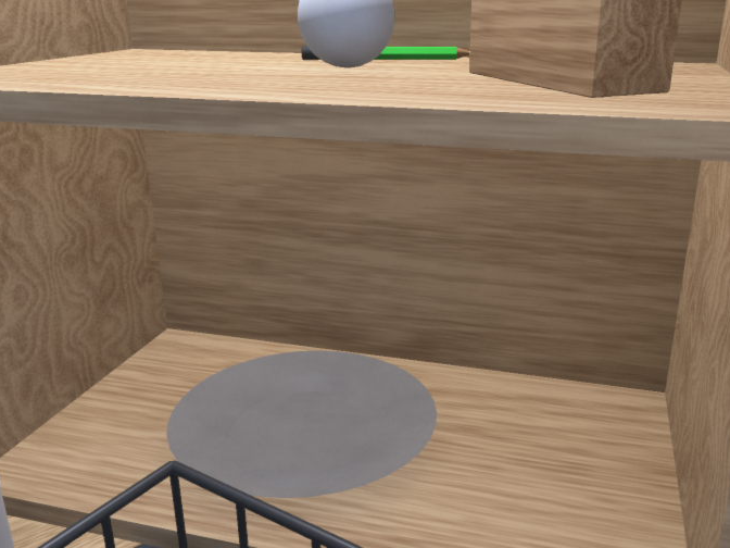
* **sensor-to-plate near (302, 423) distance:** 599 mm
* **depth to pixel (183, 331):** 775 mm
* **camera range gap pixel (426, 263) over pixel (629, 87):** 289 mm
* **estimated depth of pixel (116, 196):** 677 mm
* **range to pixel (65, 172):** 610 mm
* **range to pixel (339, 239):** 683 mm
* **distance from camera to pixel (246, 281):** 731 mm
* **line length the plate near (302, 423) to pixel (116, 196):** 273 mm
